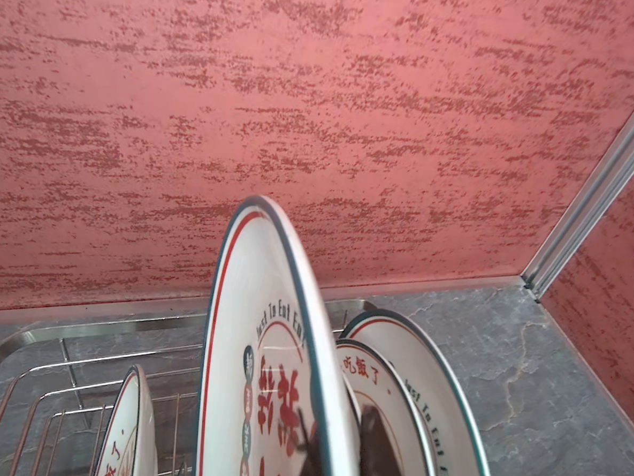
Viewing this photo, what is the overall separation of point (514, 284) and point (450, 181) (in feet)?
0.887

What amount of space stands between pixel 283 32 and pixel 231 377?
24.9cm

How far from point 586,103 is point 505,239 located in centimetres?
21.1

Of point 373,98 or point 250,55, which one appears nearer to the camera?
point 250,55

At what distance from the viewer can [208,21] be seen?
283mm

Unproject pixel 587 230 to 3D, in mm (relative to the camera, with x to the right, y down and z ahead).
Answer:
(424, -11, 531)

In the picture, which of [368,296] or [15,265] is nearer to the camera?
[15,265]

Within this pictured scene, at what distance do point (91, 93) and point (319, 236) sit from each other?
0.266 m

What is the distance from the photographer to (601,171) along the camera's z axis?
48.3 centimetres

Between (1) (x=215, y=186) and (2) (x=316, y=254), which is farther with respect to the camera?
(2) (x=316, y=254)

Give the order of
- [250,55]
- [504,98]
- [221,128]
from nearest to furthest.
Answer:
[250,55] → [221,128] → [504,98]

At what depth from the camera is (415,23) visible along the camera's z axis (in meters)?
0.311

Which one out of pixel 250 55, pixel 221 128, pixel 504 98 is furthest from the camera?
pixel 504 98

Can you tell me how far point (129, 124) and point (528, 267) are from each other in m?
0.630

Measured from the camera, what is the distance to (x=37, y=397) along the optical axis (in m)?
0.368

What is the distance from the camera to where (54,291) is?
44.3 cm

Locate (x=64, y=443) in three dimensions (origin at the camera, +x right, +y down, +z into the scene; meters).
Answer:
(-0.221, 0.169, 0.343)

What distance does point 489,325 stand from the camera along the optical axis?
504 millimetres

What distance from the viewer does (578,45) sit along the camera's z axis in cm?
35.9

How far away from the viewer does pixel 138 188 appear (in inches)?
14.52

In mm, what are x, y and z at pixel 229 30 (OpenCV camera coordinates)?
(-69, -156, 290)

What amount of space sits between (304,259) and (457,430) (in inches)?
6.06

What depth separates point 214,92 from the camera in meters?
0.319
